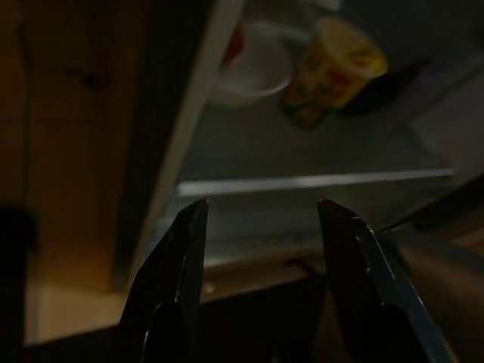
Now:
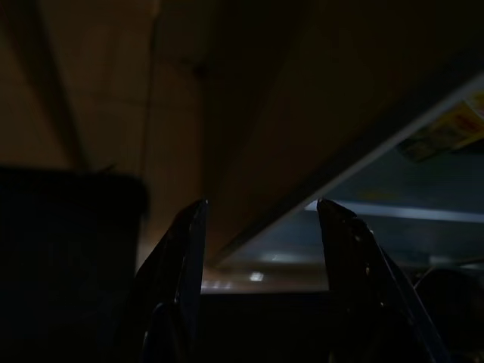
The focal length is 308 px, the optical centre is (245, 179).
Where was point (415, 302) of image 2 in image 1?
on the gripper
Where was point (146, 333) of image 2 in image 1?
on the gripper
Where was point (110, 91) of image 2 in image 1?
out of view
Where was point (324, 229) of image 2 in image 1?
on the gripper
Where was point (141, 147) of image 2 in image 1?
[24, 170]
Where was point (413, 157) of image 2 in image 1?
[301, 125]
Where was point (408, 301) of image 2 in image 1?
on the gripper
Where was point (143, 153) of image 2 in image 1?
[26, 178]
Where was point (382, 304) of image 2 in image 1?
on the gripper
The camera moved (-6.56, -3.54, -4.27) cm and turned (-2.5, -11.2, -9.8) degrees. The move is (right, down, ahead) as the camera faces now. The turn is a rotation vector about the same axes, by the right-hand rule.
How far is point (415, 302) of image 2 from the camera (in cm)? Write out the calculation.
Match in image 1: it moves with the camera, so can't triangulate
Depth by eye ≈ 6.7 cm
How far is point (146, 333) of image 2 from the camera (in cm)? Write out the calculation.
Match in image 1: it moves with the camera, so can't triangulate
Depth by eye ≈ 6.1 cm
